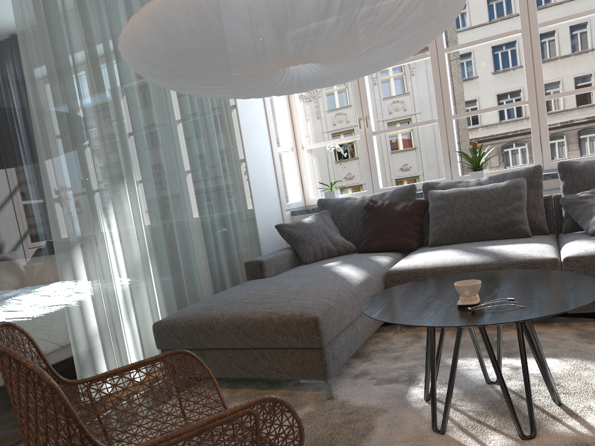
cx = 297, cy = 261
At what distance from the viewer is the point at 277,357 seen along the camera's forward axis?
2.39 m

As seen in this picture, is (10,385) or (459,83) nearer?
(10,385)

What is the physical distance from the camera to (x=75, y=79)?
103 inches

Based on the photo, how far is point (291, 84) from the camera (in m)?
2.44

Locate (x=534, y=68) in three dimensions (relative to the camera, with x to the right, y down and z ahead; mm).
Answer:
(1802, -1464, 3900)

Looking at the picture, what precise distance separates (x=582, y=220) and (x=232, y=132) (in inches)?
97.1

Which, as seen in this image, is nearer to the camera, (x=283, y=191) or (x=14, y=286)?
(x=14, y=286)

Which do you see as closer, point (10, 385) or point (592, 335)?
point (10, 385)

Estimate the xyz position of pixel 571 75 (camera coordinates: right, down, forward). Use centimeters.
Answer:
(2653, -1800, 4975)

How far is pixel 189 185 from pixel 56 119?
3.33 ft

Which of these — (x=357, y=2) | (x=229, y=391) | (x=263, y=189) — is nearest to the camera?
(x=357, y=2)

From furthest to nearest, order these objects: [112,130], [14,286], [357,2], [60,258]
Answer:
1. [112,130]
2. [60,258]
3. [14,286]
4. [357,2]

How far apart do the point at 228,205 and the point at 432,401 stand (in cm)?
232

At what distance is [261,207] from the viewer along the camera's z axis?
4.19 m

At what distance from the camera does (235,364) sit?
250 cm

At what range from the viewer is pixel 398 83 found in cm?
5859

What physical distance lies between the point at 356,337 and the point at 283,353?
1.48 feet

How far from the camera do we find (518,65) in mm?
52455

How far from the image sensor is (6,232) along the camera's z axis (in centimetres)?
221

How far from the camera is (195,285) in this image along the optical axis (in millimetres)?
3337

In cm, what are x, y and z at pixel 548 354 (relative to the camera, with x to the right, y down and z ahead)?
(119, 44, 243)

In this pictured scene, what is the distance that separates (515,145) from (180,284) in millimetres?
57425

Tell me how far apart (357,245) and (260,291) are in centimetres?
132
